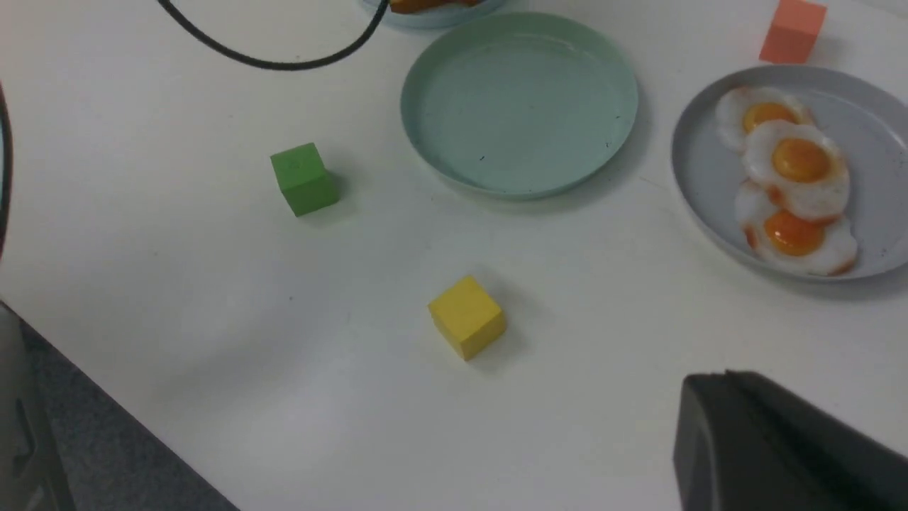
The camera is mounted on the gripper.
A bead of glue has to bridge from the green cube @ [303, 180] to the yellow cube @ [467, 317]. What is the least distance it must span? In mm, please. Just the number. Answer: 133
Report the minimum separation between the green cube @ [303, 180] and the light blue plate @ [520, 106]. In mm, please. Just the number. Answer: 71
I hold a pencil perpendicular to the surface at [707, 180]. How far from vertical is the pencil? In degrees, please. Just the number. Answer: 2
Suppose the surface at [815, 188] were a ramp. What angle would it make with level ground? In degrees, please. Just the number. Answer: 8
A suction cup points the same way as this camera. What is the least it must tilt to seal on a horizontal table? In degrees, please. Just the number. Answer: 30
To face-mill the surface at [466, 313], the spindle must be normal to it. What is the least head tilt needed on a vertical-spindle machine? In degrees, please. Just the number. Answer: 0
